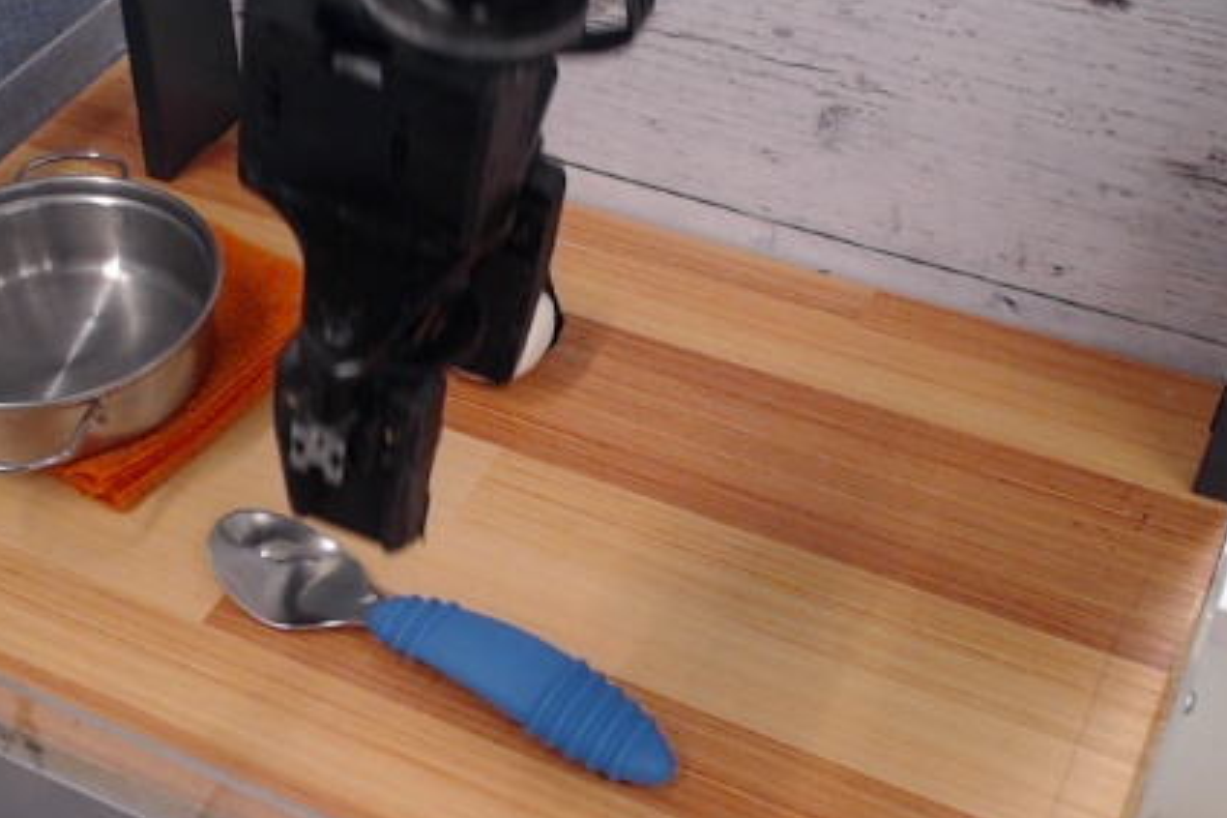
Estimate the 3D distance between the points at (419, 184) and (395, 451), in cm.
4.7
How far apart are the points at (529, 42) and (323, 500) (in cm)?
10.5
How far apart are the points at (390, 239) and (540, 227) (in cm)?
5.2
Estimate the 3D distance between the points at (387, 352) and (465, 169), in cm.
3.4
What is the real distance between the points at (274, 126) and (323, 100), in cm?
1.2
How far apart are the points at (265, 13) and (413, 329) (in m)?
0.063
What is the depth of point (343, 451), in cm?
30.4
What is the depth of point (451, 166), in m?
0.300
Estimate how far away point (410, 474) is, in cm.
31.8
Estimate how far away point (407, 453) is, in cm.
31.3
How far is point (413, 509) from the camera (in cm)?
32.9
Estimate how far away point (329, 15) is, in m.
0.289
